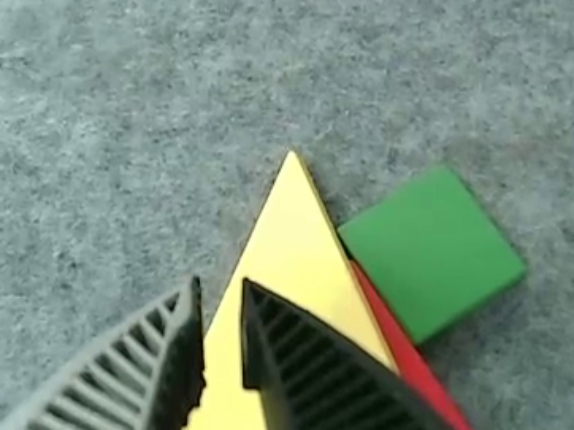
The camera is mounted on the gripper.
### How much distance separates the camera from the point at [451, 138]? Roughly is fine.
Approximately 8 inches

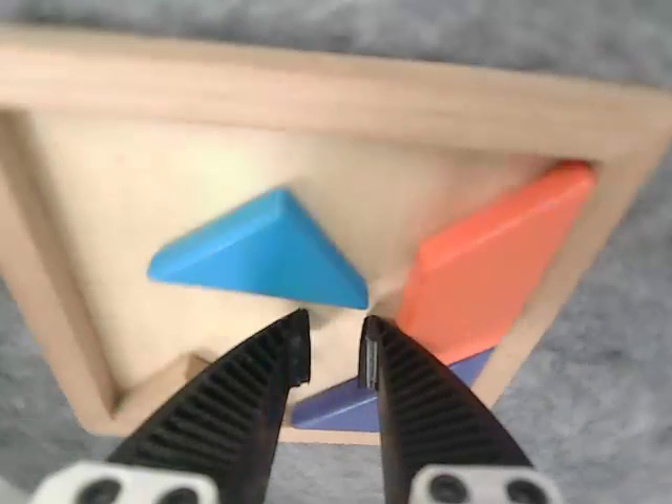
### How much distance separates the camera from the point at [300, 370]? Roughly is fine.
Approximately 5 inches

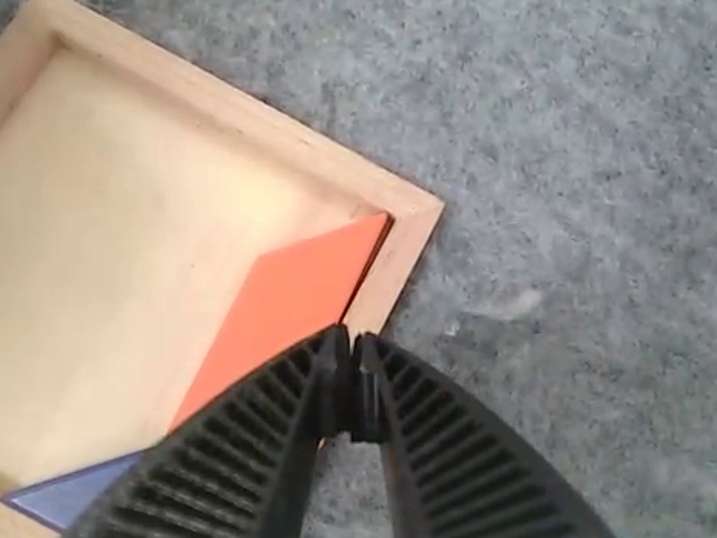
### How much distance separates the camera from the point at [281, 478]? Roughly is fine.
Approximately 4 inches

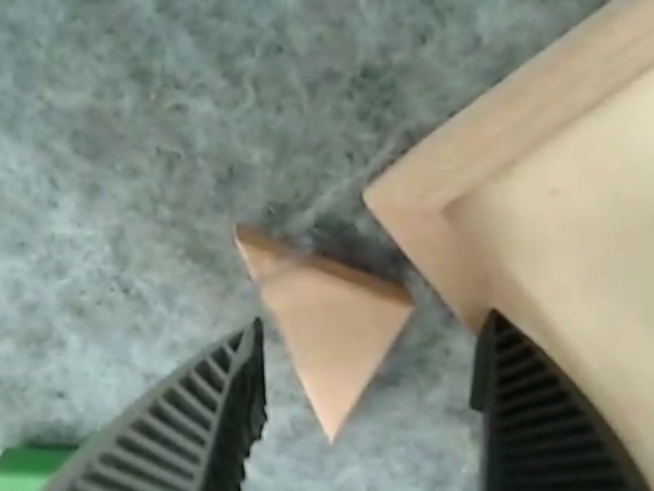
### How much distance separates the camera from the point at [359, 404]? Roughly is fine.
Approximately 5 inches

